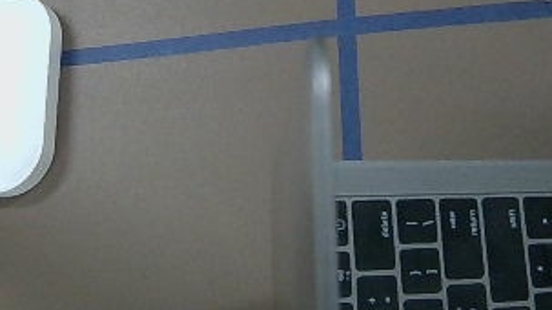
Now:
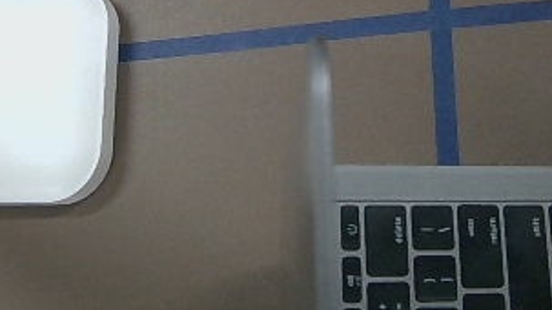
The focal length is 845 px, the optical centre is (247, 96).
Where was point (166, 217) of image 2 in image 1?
[103, 207]
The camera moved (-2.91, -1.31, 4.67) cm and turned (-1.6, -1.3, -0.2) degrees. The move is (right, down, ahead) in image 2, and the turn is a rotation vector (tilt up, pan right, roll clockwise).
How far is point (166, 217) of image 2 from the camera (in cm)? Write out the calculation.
In image 1: (103, 207)
Lens distortion: small
Corrected for the turn = (103, 207) rotated by (1.6, 1.3, 0.2) degrees = (123, 182)
Disparity in x = 123 - 166 = -43 px
Pixels from centre = 123 - 247 = -124 px
Depth = (focal length · move right - pixels from centre · move ahead) / disparity = (845 · (-2.91) - (-124) · 4.67) / (-43) = (-2458.95 - (-579.08)) / (-43) = -1879.87 / (-43) = 43.7 cm
